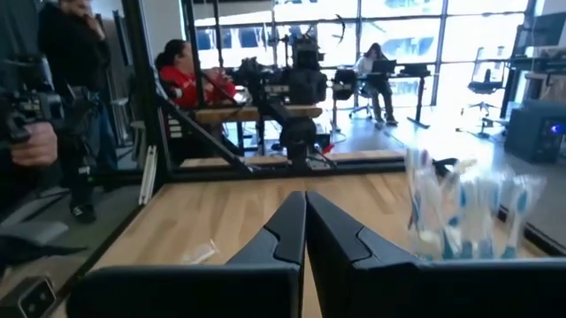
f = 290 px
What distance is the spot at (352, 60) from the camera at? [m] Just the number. 4.32
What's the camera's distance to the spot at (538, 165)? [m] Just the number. 2.67
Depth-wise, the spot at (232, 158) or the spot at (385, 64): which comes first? spot at (232, 158)
